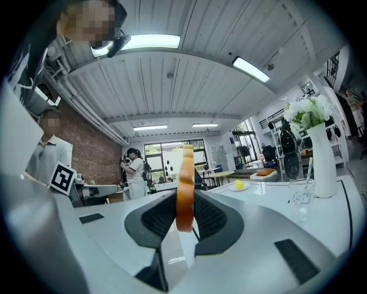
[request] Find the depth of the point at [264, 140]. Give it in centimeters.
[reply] Approximately 425.7 cm
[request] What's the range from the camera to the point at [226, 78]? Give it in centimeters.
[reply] Approximately 171.3 cm
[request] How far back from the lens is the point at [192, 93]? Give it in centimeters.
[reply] Approximately 215.6 cm
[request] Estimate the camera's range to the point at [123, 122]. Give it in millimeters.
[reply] Approximately 2477 mm
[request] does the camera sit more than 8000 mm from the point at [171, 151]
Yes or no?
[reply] No
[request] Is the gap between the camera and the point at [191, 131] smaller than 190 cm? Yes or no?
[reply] No
